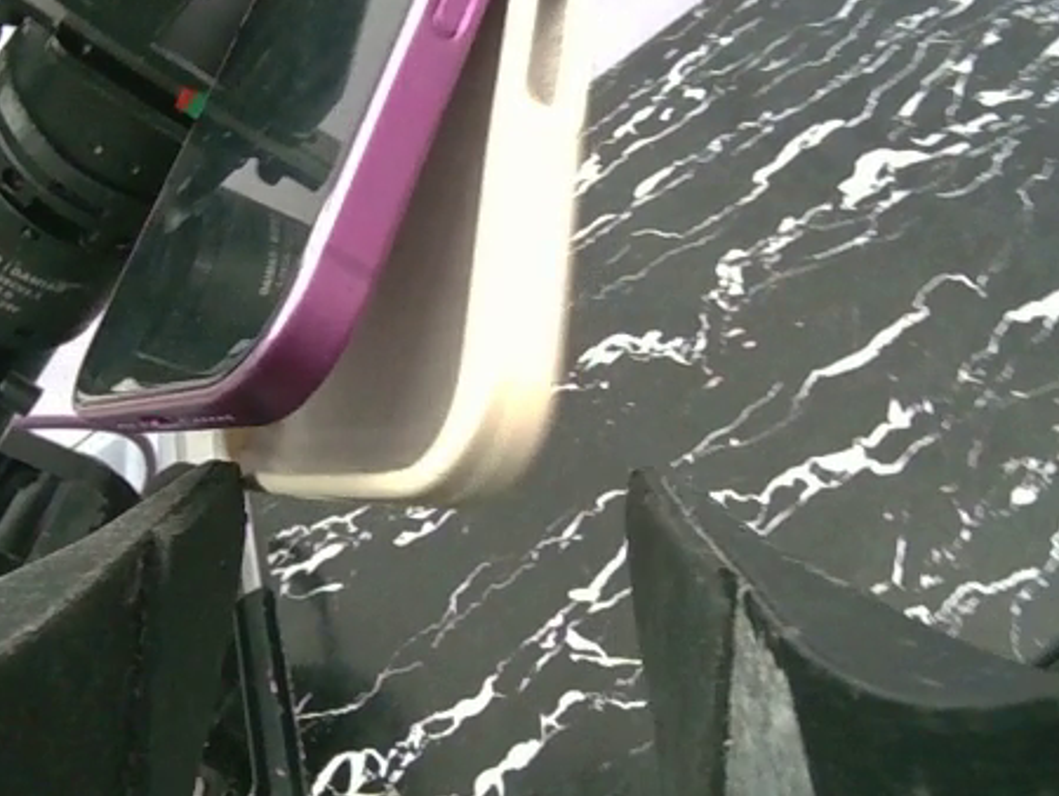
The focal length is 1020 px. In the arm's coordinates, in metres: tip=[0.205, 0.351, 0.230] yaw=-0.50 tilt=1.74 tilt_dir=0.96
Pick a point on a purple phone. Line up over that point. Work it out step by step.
Purple phone: pixel (245, 283)
Where the gripper would land: (432, 484)
Error right in the picture ≈ 0.007 m, ignoring height (the point only appears left of the landing spot because of the viewpoint)
Error up in the picture ≈ -0.012 m, ignoring height (the point only appears above the landing spot because of the viewpoint)
Picture right, in the arm's axes = (cos(yaw), sin(yaw)) = (cos(-0.50), sin(-0.50)) = (0.878, -0.479)
Picture up, in the arm's axes = (-sin(yaw), cos(yaw)) = (0.479, 0.878)
Move = error right * picture right + error up * picture up = 0.007 * (0.878, -0.479) + (-0.012) * (0.479, 0.878) = (0.000, -0.014) m
Goal = tip + move = (0.205, 0.351) + (0.000, -0.014) = (0.205, 0.337) m
Length of the move = sqrt(0.000^2 + (-0.014)^2) = 0.014 m
Lined up before moving (within 0.02 m)? 0.014 < 0.02, so yes
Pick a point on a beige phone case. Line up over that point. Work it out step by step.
Beige phone case: pixel (420, 429)
Where the gripper would land: (432, 484)
Error right in the picture ≈ 0.018 m
Error up in the picture ≈ -0.027 m, ignoring height (the point only appears above the landing spot because of the viewpoint)
Picture right, in the arm's axes = (cos(yaw), sin(yaw)) = (cos(-0.50), sin(-0.50)) = (0.878, -0.479)
Picture up, in the arm's axes = (-sin(yaw), cos(yaw)) = (0.479, 0.878)
Move = error right * picture right + error up * picture up = 0.018 * (0.878, -0.479) + (-0.027) * (0.479, 0.878) = (0.003, -0.032) m
Goal = tip + move = (0.205, 0.351) + (0.003, -0.032) = (0.208, 0.319) m
Length of the move = sqrt(0.003^2 + (-0.032)^2) = 0.032 m
Lined up before moving (within 0.02 m)? 0.032 >= 0.02, so no
